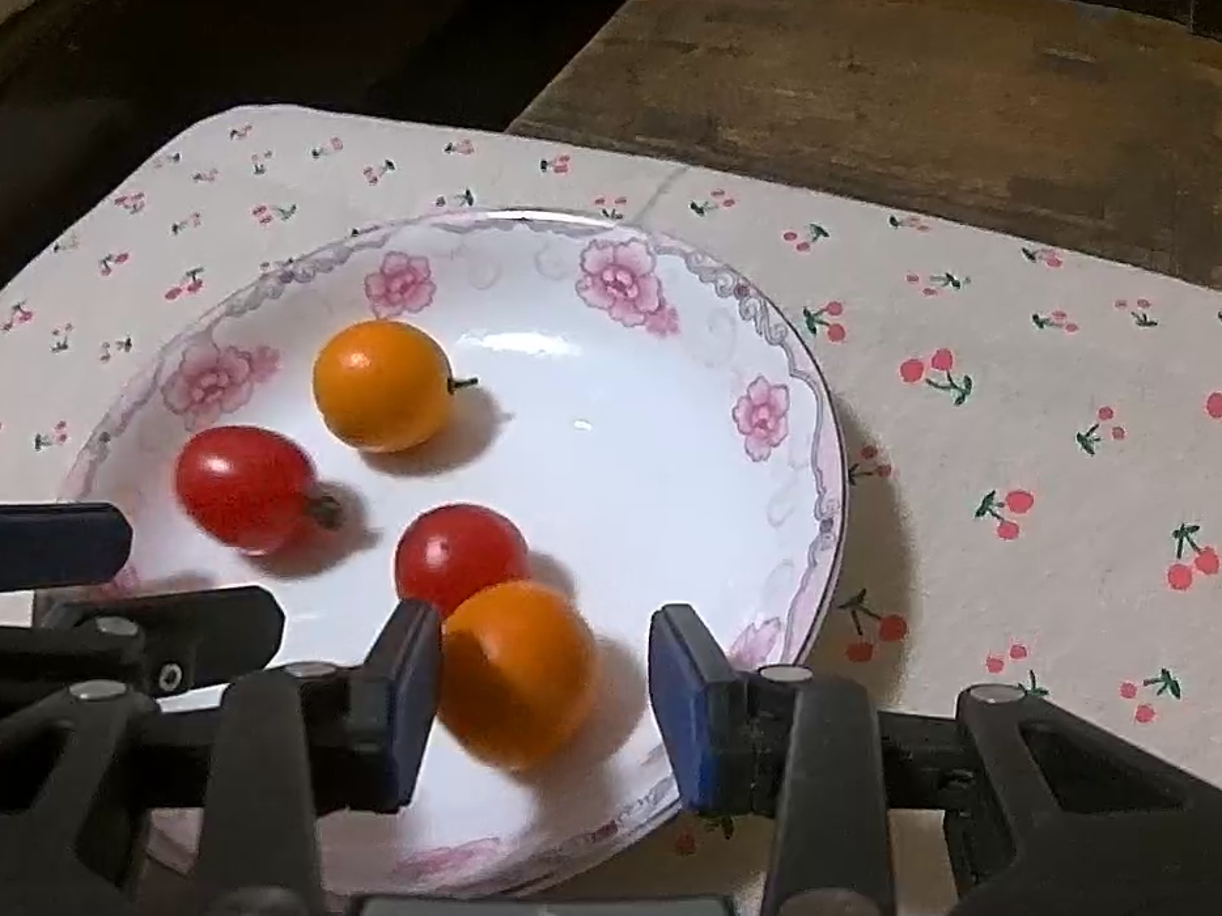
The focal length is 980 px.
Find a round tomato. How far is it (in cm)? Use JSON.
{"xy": [459, 554], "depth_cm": 19.5}
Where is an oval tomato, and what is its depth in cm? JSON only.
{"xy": [247, 487], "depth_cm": 22.2}
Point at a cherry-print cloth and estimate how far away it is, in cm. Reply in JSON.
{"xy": [1186, 483], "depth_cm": 19.2}
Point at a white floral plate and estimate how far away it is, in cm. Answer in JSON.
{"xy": [779, 406], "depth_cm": 20.6}
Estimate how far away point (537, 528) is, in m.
0.225
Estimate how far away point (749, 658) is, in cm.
17.1
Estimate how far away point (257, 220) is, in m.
0.352
